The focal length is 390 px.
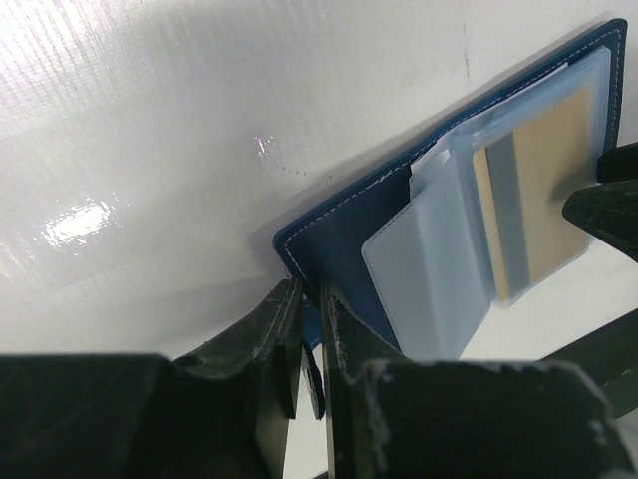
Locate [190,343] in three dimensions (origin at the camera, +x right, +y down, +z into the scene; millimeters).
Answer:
(-53, 40, 155)

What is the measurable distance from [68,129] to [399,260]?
0.110 m

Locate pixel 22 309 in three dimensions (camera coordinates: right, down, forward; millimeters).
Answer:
(-100, 22, 128)

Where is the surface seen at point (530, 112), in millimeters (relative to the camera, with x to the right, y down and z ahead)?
(80, -50, 149)

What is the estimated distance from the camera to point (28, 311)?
0.129 m

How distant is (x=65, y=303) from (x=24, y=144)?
0.178ft

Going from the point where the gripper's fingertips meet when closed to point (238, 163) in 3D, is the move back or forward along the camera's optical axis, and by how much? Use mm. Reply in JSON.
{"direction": "back", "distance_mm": 19}

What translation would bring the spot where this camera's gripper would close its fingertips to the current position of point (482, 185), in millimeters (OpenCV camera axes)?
(69, -40, 7)

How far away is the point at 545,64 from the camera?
0.144 m

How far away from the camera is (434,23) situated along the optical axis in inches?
5.15

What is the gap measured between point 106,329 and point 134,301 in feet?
0.050

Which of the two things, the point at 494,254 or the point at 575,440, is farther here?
the point at 494,254

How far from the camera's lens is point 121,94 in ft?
0.364

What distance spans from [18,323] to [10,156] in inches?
2.27

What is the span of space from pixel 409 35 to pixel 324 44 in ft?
0.099

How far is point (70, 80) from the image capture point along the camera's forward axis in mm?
106

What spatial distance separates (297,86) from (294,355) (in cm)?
8.7

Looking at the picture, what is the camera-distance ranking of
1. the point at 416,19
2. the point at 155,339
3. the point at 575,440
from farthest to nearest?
the point at 155,339
the point at 416,19
the point at 575,440

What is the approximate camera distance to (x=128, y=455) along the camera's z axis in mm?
30

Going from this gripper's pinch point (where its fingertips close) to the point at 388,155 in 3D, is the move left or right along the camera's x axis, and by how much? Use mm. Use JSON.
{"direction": "right", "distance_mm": 29}

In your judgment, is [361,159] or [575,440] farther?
[361,159]

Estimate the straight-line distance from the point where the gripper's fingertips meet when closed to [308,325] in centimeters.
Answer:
1.8

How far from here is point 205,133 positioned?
12.3cm

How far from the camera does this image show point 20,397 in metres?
0.032

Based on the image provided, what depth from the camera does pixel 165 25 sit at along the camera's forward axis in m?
0.107

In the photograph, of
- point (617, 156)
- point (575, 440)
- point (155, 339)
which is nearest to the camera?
point (575, 440)

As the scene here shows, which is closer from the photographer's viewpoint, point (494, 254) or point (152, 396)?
point (152, 396)
